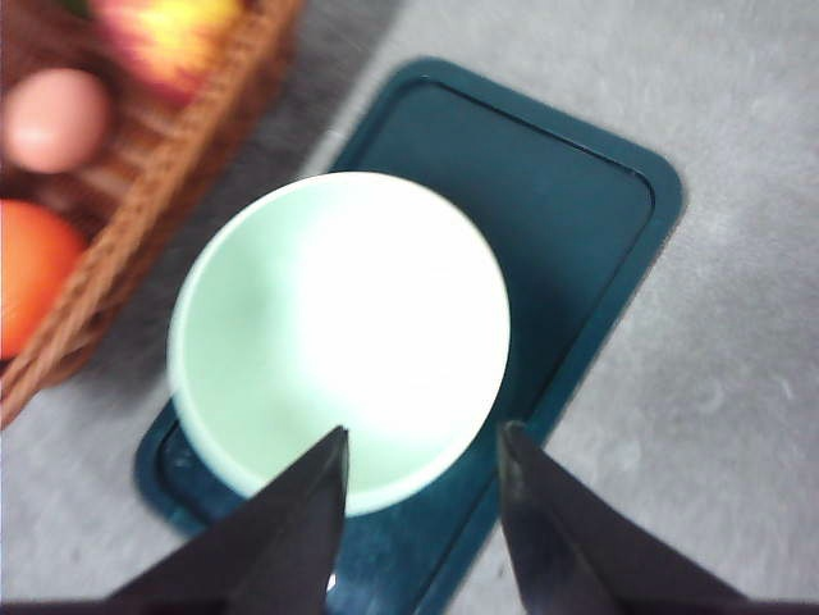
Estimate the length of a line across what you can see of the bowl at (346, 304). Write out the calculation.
Physical size ≈ 13.3 cm
Edge pixels: (174, 310), (505, 368)
Apparent size = √((505 − 174)² + (368 − 310)²) = 336 px
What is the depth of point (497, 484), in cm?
25.2
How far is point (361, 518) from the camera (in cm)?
26.2
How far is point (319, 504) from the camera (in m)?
0.096
